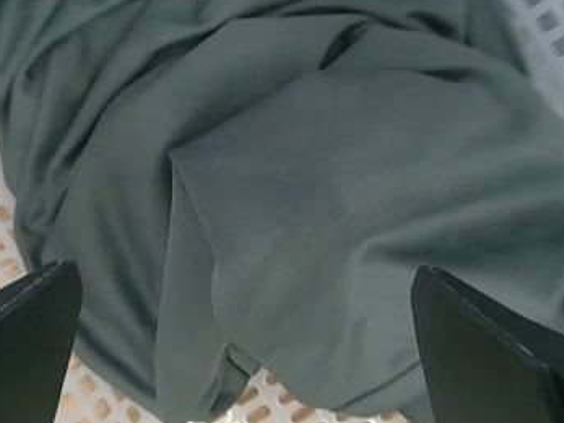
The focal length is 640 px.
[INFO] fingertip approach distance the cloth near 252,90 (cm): 9
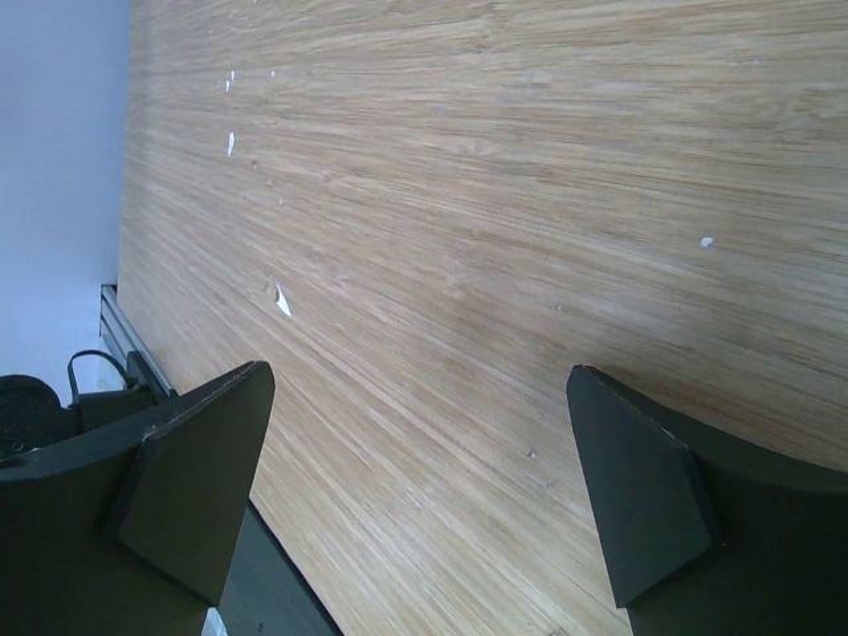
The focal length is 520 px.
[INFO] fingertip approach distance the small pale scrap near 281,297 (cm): 12
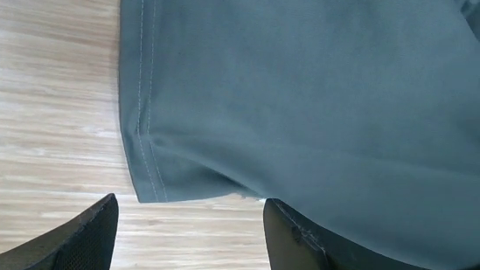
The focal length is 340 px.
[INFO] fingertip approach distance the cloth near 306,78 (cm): 11
